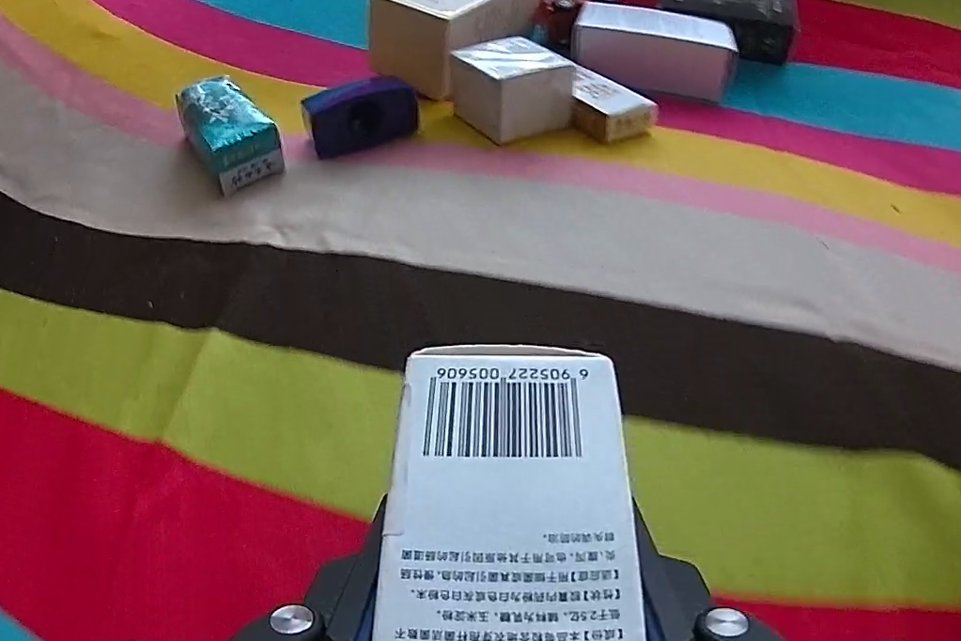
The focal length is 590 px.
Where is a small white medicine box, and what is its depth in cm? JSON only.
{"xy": [509, 498], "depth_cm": 9.5}
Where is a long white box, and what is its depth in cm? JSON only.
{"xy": [652, 48], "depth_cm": 27.4}
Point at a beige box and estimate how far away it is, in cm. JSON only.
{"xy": [448, 15], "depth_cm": 25.1}
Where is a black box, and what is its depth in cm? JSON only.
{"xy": [731, 9], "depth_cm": 28.0}
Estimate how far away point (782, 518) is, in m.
0.142
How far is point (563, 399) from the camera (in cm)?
10.8
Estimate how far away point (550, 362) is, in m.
0.114
